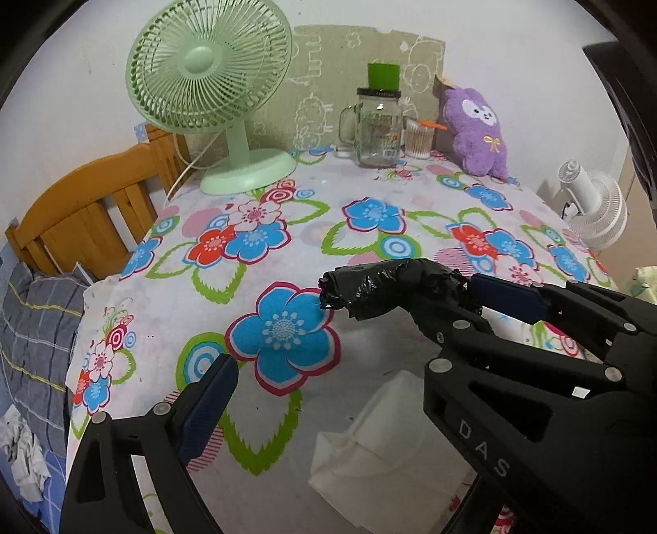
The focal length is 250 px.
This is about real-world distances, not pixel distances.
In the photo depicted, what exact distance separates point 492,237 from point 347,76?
0.406 m

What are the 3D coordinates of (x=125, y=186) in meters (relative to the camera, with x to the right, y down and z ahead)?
(-0.481, -0.235, 0.407)

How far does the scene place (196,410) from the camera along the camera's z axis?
7.1 centimetres

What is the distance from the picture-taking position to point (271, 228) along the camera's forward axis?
0.900 ft

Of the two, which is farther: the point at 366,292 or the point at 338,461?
the point at 366,292

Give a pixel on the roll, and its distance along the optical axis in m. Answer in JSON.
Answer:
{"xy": [390, 288], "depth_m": 0.131}

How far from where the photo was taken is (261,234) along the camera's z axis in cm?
26.7

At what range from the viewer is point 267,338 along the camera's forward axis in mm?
178

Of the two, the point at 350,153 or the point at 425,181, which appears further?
the point at 350,153

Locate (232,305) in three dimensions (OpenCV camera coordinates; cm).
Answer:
(-8.2, 1.6, 20.0)

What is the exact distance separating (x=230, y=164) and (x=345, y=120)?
0.238 m

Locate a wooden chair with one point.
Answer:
(82, 206)

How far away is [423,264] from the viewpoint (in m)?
0.133

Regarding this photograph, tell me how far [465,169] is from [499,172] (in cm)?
8.2

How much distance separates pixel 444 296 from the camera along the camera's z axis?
0.389 feet

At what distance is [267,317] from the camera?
19.2 centimetres

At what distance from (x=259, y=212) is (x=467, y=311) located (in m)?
0.273

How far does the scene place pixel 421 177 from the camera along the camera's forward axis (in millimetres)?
370

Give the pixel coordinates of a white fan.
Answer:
(596, 201)

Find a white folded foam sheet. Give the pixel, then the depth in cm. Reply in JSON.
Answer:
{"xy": [382, 452], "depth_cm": 10.3}

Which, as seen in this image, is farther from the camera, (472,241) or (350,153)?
(350,153)
